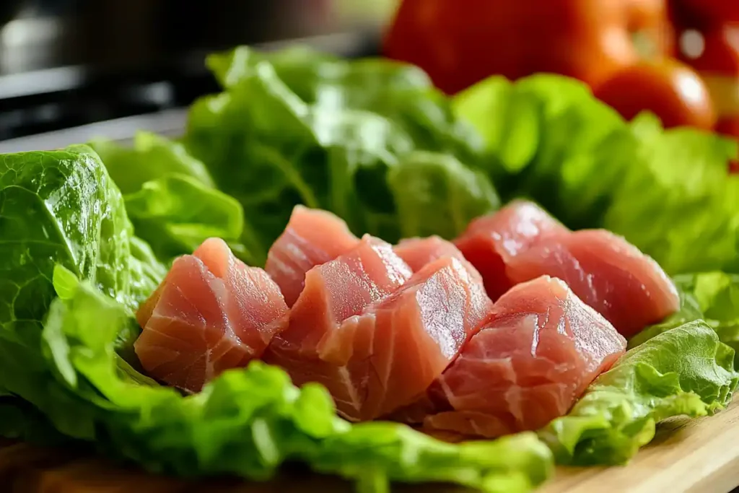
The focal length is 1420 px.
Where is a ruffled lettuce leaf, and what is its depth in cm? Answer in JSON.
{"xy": [332, 143], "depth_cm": 43.2}
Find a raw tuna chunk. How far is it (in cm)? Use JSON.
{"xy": [377, 328], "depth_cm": 33.6}
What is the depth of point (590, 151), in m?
0.45
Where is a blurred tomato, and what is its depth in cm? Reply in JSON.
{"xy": [660, 94], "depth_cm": 47.3}
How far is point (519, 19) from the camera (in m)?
0.51
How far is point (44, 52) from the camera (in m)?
0.50
